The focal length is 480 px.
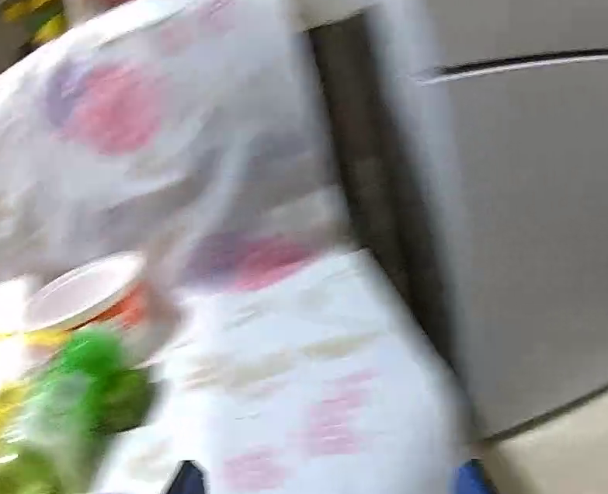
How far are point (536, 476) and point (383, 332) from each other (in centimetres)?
53.2

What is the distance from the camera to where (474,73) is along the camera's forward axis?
479 millimetres

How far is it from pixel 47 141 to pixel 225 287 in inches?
10.85

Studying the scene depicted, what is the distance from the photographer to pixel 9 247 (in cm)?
50.0

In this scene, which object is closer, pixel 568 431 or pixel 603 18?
pixel 603 18

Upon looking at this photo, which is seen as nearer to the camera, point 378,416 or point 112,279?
point 378,416

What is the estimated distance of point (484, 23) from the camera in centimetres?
45.9

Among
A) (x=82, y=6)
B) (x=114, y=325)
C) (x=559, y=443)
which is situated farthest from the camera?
(x=82, y=6)

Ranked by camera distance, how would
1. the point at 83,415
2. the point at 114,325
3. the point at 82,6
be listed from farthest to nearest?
the point at 82,6 > the point at 114,325 > the point at 83,415

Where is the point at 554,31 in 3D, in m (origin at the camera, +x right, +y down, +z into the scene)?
(0.282, -0.271, 0.470)

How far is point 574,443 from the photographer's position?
67.7cm

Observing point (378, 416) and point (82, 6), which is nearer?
point (378, 416)

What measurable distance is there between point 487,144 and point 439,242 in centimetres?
16.8

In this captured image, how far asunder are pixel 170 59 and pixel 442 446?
459 mm

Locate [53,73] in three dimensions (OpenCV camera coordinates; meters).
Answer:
(-0.291, -0.219, 0.485)

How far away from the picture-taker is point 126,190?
1.668ft

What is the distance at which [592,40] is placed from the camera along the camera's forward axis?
0.480 m

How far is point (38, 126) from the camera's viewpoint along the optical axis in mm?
487

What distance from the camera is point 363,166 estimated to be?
0.683 metres

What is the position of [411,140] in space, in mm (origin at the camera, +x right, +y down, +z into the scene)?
(141, -146, 625)

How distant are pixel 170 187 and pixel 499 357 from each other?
0.510 metres

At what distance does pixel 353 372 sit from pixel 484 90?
1.158ft

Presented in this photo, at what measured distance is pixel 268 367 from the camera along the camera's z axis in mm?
364
